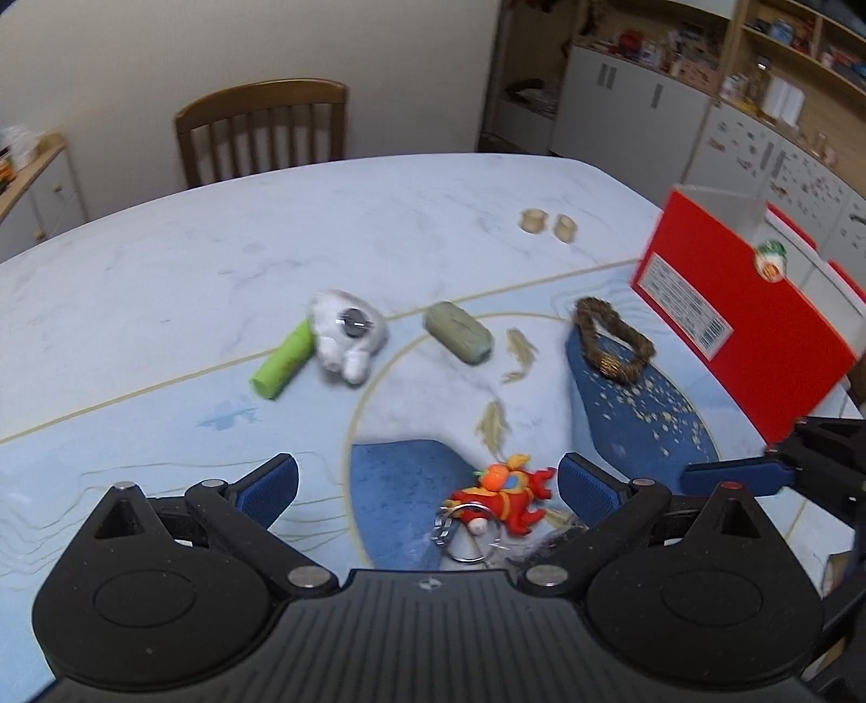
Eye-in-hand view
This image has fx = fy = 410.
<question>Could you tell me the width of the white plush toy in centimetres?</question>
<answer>About 5 centimeters.</answer>
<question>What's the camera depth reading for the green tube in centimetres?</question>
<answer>About 22 centimeters.</answer>
